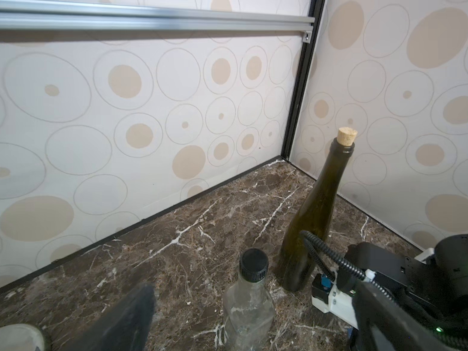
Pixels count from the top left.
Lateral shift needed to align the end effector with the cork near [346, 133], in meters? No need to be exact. 0.12 to the right
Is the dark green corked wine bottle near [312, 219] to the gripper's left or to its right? right
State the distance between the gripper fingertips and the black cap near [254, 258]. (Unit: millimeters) 102
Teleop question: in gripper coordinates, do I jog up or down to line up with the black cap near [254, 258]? down
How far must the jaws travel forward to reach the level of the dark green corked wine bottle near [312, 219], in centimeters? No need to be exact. 20
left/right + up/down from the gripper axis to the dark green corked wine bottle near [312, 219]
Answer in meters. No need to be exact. 0.10 to the right; 0.11 down
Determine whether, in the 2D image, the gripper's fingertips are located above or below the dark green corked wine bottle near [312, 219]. below
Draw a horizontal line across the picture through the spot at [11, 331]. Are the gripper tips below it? no
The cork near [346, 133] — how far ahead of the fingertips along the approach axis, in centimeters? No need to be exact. 18
